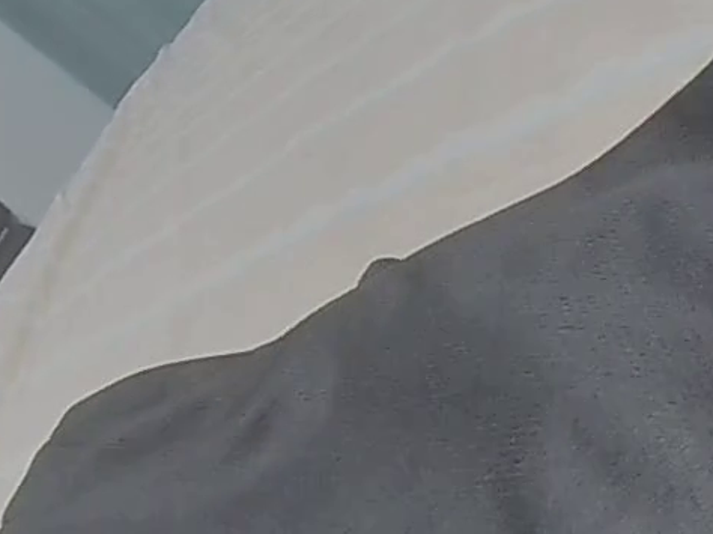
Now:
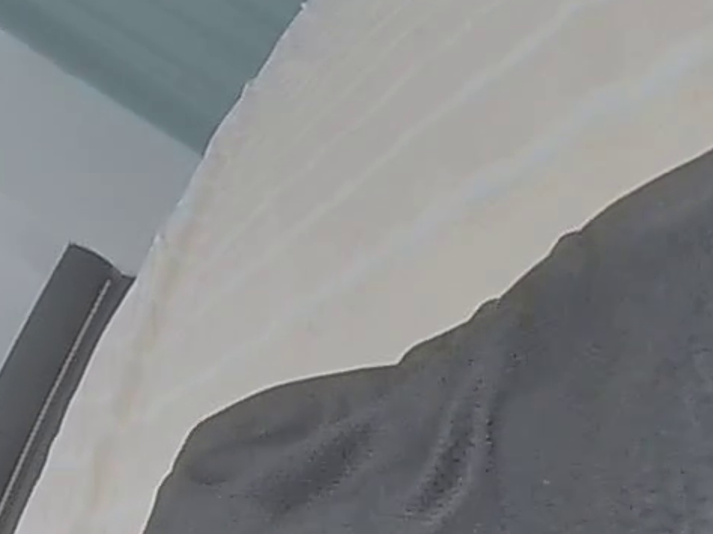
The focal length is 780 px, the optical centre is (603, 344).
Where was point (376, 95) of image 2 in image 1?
[277, 90]
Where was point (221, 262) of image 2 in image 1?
[117, 233]
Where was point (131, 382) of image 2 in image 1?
[20, 342]
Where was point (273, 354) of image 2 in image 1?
[154, 334]
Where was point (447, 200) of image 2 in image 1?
[320, 212]
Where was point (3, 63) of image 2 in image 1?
out of view
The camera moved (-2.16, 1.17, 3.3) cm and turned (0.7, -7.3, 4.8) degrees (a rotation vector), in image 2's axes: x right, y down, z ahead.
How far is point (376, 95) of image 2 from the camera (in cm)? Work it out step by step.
In image 1: (277, 90)
Lens distortion: too large to triangulate
Depth ≈ 45.7 cm
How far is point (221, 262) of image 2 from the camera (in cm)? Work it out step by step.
In image 1: (117, 233)
Lens distortion: too large to triangulate
Depth ≈ 56.1 cm
